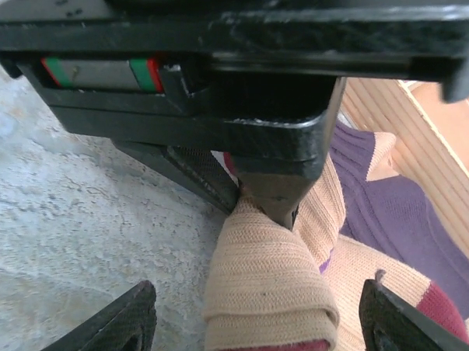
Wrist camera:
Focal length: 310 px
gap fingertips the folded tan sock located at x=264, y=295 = 0.004m.
